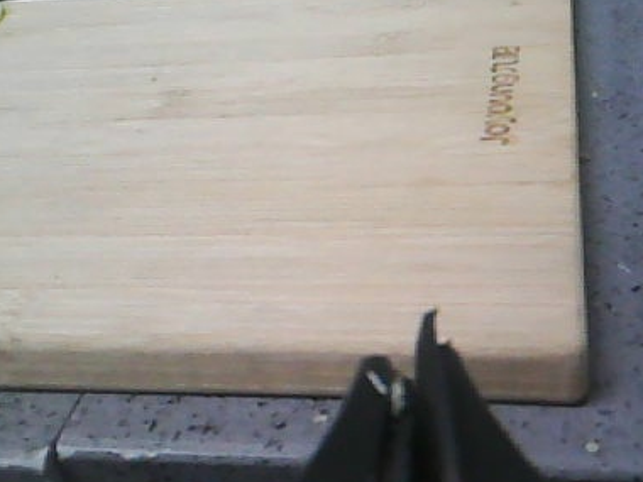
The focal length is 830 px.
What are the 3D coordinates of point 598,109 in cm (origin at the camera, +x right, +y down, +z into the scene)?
(9.7, -4.6, 28.5)

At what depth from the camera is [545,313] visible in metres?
0.184

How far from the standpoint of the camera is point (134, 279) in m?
0.222

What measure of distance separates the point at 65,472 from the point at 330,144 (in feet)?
0.388

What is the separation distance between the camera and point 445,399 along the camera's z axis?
0.097m

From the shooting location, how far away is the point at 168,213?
0.802ft

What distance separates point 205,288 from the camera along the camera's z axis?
214 millimetres

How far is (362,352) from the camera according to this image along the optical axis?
0.611ft

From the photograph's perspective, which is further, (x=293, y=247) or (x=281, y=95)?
(x=281, y=95)

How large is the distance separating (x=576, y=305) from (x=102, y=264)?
0.124 metres

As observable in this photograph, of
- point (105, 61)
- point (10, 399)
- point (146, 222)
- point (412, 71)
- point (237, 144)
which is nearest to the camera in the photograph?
point (10, 399)

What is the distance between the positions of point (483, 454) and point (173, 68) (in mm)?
270

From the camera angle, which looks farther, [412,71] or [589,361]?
[412,71]

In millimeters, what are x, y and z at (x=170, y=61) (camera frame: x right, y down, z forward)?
(-60, -72, 337)

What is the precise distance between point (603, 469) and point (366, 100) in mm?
153

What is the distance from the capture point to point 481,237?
0.688 ft

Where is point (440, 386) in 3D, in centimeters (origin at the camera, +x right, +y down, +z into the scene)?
(1.4, 1.7, 10.0)

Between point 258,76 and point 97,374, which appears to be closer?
point 97,374

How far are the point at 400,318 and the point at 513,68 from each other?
130mm

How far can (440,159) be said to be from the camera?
242 mm

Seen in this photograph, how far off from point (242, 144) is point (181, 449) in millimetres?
109

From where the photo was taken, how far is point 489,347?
7.10 inches

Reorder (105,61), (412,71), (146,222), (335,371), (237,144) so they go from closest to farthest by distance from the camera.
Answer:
(335,371), (146,222), (237,144), (412,71), (105,61)
